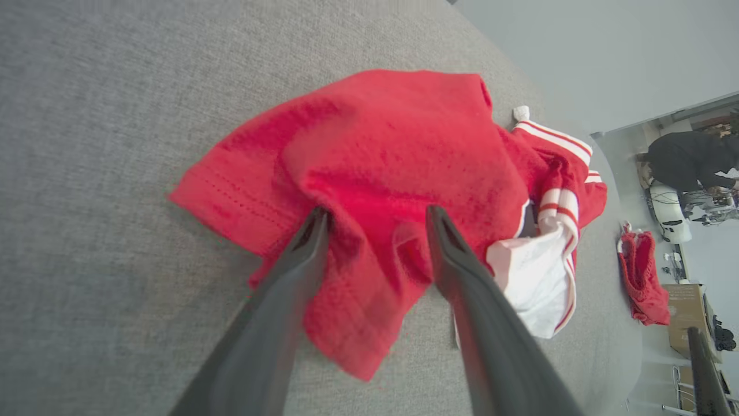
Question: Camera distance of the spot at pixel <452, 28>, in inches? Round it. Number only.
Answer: 10

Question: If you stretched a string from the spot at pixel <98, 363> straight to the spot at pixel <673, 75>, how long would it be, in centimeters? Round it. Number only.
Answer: 121

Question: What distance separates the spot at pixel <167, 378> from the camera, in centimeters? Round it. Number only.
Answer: 10

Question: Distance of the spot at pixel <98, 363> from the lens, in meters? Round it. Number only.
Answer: 0.09

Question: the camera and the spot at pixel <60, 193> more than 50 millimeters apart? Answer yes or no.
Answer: yes

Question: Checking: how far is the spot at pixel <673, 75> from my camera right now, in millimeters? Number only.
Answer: 747

